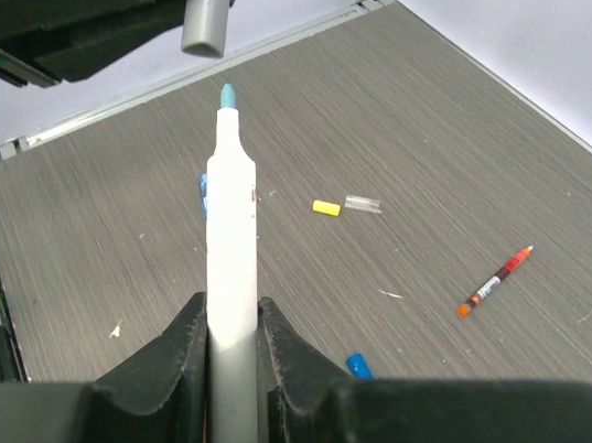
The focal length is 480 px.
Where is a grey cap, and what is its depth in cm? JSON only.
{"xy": [206, 23], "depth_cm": 13.1}
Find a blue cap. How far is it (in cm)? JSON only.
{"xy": [359, 364], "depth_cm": 45.3}
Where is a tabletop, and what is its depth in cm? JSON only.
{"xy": [440, 143], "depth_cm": 60.9}
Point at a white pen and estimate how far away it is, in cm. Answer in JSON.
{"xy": [230, 222], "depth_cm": 11.3}
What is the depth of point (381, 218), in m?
0.555
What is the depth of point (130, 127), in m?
0.670
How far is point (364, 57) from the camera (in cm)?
71.0
